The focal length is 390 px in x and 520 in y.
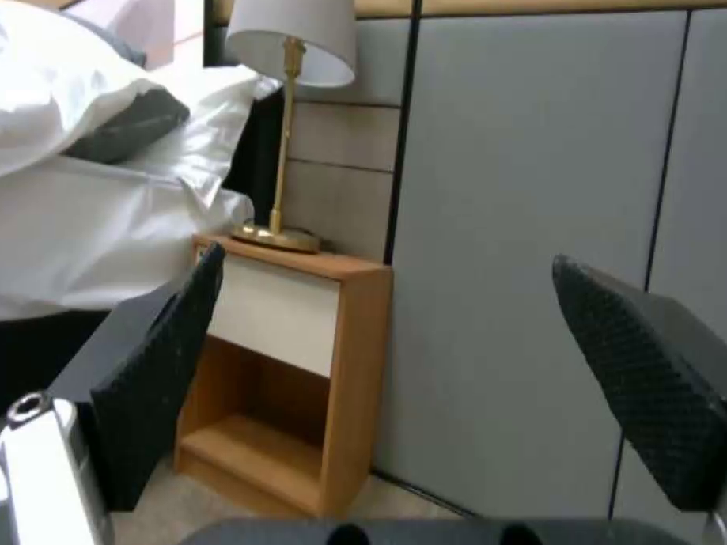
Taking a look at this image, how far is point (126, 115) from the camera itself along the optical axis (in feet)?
2.549

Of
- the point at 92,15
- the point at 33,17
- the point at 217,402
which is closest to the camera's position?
the point at 33,17

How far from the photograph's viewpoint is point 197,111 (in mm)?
921

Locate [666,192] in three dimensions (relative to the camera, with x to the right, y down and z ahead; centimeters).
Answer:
(56.9, -11.3, 71.7)

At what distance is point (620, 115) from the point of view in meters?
0.748

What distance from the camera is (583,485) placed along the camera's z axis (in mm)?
769

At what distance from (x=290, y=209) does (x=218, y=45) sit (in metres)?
0.435

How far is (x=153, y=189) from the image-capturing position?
2.542 feet

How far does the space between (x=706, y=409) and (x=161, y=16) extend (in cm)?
138.5

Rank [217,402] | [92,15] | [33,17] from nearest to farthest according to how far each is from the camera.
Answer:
[33,17] < [217,402] < [92,15]

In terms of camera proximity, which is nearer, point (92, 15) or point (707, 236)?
point (707, 236)

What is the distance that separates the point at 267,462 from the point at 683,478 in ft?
2.714

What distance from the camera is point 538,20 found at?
2.650ft

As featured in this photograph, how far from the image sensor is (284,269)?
0.728 meters

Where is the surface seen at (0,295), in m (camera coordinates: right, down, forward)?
(-0.534, 0.025, 0.554)

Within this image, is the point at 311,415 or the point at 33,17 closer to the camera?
the point at 33,17

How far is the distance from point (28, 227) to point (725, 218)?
1165 mm

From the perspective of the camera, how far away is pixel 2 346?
582 millimetres

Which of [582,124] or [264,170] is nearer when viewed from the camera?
[582,124]

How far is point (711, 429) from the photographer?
7.0cm

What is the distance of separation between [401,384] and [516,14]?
67.3 cm

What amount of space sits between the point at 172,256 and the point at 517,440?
0.793 m

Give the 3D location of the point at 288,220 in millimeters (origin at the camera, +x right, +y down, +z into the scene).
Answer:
(-210, -109, 1070)
